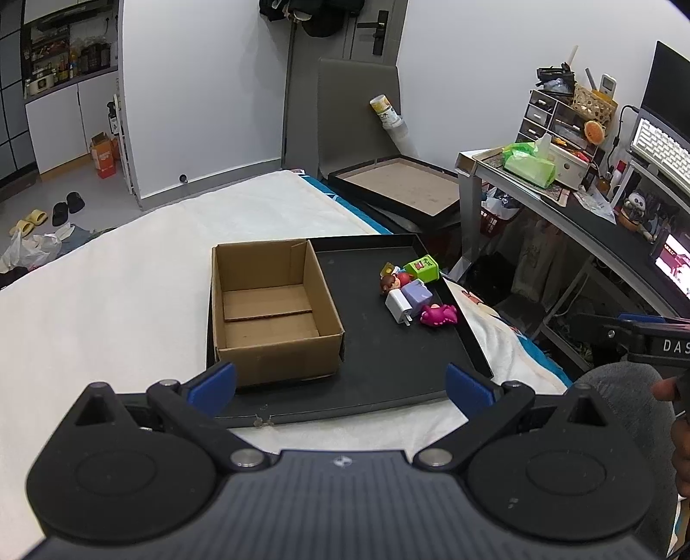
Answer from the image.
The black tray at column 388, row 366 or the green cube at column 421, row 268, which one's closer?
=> black tray
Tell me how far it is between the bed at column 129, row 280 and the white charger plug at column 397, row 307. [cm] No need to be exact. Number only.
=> 51
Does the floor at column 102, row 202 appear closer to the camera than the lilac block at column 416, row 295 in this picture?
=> no
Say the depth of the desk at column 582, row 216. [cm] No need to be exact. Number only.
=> 46
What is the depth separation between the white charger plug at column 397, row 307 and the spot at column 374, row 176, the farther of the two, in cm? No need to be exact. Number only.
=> 48
